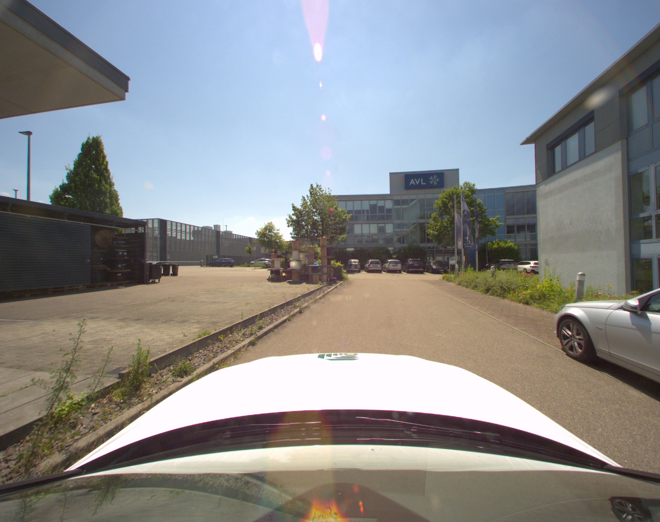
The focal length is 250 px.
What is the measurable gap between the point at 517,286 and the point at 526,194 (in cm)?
3259

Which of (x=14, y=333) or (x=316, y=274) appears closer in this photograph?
(x=14, y=333)

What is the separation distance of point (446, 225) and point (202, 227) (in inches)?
2452

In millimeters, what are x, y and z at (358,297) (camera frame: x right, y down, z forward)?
(969, 1553, 10154)

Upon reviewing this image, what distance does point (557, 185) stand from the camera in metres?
13.7

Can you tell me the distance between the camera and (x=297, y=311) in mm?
7150

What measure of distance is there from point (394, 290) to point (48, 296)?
14870mm

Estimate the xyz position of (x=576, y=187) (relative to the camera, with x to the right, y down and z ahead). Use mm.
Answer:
(12001, -3506, 12248)

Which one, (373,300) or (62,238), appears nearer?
(373,300)

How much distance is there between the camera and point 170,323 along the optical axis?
5.46 metres

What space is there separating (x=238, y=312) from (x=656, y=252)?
46.8 ft

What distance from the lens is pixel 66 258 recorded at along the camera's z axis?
1060cm

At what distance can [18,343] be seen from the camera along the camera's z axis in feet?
13.3

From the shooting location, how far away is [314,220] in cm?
2722

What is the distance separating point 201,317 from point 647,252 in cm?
1521

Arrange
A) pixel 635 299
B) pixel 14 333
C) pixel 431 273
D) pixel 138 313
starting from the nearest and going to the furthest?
pixel 635 299 → pixel 14 333 → pixel 138 313 → pixel 431 273

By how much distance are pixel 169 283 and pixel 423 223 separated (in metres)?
34.1

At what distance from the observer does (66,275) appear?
10576 millimetres

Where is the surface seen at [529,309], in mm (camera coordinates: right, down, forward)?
(5753, 1461, 7288)

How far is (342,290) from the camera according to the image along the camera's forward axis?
509 inches

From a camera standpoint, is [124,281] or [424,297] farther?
[124,281]

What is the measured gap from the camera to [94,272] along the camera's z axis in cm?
1212

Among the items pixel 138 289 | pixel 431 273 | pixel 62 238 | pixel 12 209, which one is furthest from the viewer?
pixel 431 273
